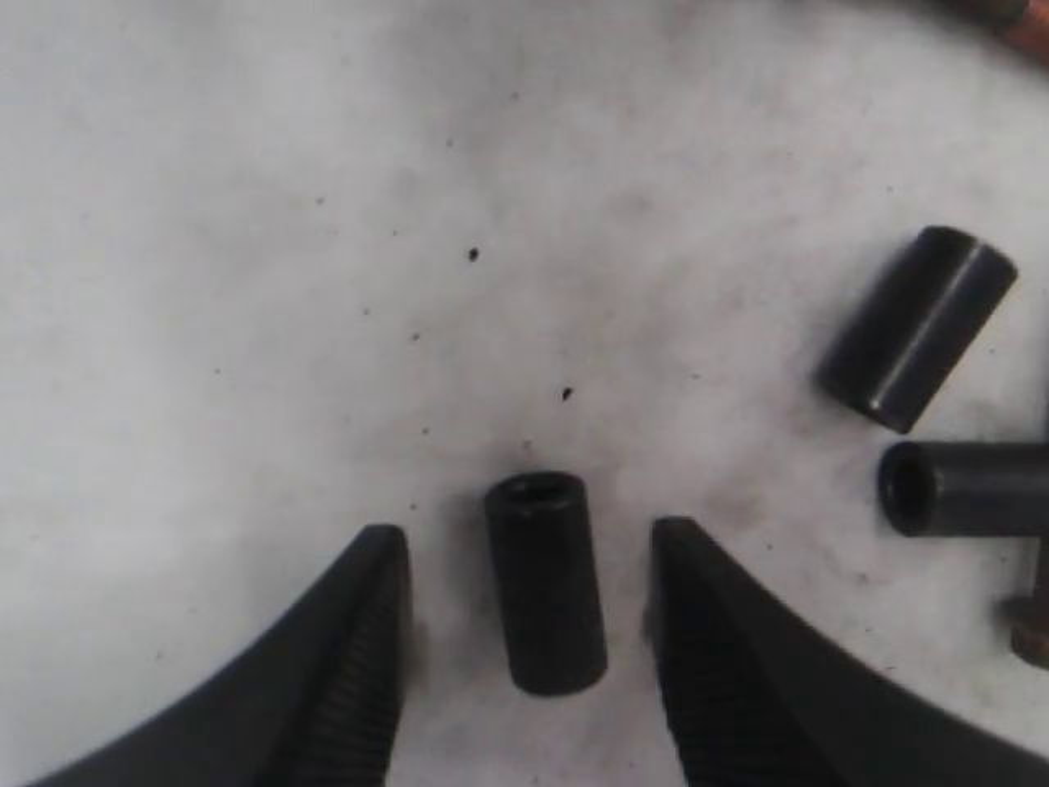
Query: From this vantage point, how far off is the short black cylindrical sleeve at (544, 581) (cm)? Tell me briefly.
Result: The short black cylindrical sleeve at (544, 581) sits 13.3 cm from the camera.
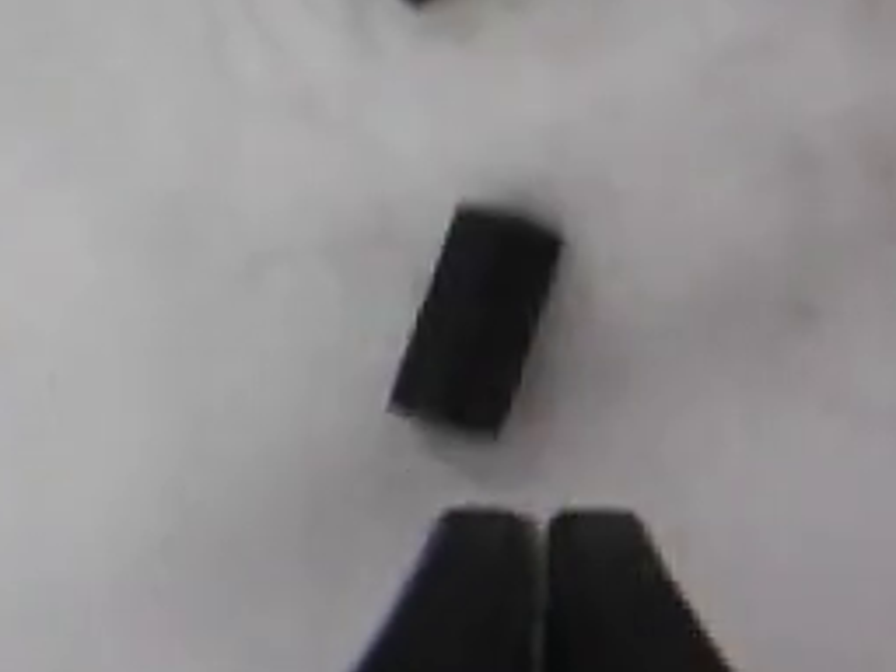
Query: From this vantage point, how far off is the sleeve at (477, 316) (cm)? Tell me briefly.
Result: The sleeve at (477, 316) sits 27.1 cm from the camera.
